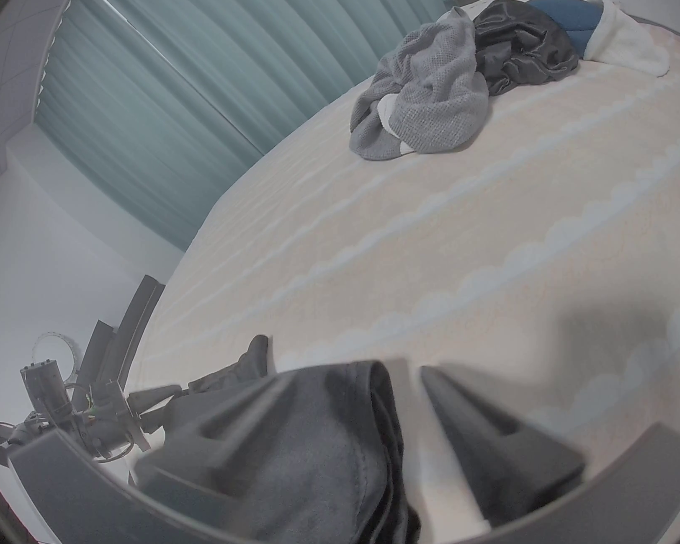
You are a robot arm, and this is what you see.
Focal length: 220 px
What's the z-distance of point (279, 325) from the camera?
roughly 7.5 inches
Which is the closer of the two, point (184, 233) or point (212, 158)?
point (212, 158)
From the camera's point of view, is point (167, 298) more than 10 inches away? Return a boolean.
true
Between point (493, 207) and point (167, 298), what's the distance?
roughly 36.6 inches
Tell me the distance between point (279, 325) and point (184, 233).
roughly 96.3 inches
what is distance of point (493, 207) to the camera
roughly 4.6 inches
